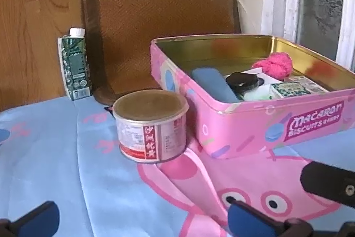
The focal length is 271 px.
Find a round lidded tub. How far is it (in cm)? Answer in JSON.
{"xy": [151, 127], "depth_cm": 27.7}
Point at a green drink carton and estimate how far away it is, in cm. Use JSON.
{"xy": [74, 69], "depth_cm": 46.6}
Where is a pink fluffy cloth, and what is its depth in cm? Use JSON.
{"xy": [275, 63], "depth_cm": 44.9}
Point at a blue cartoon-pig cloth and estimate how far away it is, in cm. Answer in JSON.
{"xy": [87, 182], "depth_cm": 27.9}
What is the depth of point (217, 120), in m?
0.28
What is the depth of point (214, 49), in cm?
53.9
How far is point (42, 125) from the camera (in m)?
0.39
